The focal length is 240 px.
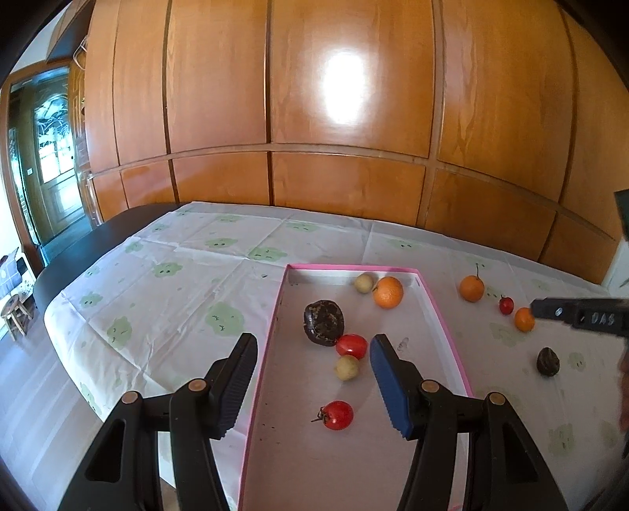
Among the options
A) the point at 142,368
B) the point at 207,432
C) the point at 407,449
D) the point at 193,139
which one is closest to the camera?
the point at 207,432

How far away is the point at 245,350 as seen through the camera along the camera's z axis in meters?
0.09

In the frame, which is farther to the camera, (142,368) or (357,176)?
(357,176)

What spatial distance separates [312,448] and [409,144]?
0.54 m

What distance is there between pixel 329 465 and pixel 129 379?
0.744 feet

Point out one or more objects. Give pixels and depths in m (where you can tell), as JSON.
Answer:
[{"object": "white tablecloth", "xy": [189, 299], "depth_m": 0.309}, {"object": "small stool", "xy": [16, 315]}, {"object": "dark wrinkled fruit", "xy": [324, 322], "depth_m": 0.239}, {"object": "wooden panelled wall", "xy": [346, 185], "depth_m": 0.530}, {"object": "pink-rimmed tray", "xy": [275, 326], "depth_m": 0.252}]

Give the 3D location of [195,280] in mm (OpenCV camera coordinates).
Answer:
(-182, 10, 346)

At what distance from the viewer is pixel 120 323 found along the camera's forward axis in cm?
25.9

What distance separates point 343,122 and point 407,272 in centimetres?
35.7

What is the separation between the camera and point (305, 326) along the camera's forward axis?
23.9 cm

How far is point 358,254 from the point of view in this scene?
405mm

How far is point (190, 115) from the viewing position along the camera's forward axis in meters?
0.52

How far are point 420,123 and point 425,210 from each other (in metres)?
0.20

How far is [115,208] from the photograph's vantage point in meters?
0.85

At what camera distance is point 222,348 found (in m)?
0.24

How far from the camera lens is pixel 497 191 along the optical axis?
16.06 inches

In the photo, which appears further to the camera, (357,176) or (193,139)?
(193,139)

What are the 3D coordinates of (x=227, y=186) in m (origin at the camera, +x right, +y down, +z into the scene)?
(-0.242, -0.249, 0.624)
